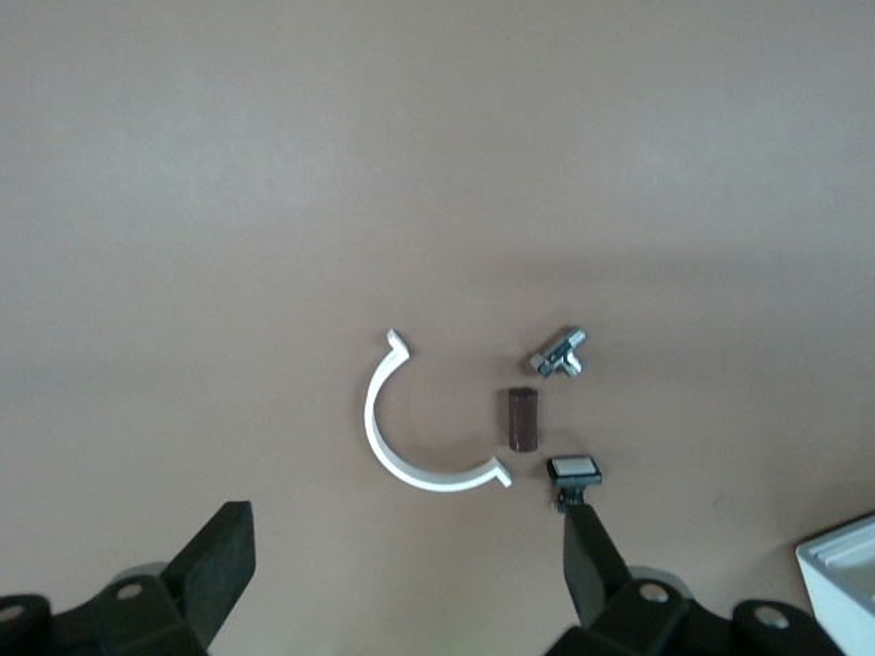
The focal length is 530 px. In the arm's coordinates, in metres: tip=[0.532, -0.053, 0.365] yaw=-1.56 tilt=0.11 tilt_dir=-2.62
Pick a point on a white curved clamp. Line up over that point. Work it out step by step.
White curved clamp: pixel (384, 454)
Going straight down, the gripper lands at: (412, 330)
Error right in the picture ~ -0.031 m
Error up in the picture ~ -0.125 m
Picture right, in the arm's axes = (cos(yaw), sin(yaw)) = (cos(-1.56), sin(-1.56)) = (0.011, -1.000)
Picture up, in the arm's axes = (-sin(yaw), cos(yaw)) = (1.000, 0.011)
Move = error right * picture right + error up * picture up = -0.031 * (0.011, -1.000) + (-0.125) * (1.000, 0.011) = (-0.125, 0.030) m
Goal = tip + move = (0.532, -0.053) + (-0.125, 0.030) = (0.407, -0.023) m
Length of the move = sqrt((-0.125)**2 + 0.030**2) = 0.129 m
Lined up before the move (within 0.02 m)? 0.129 >= 0.02, so no
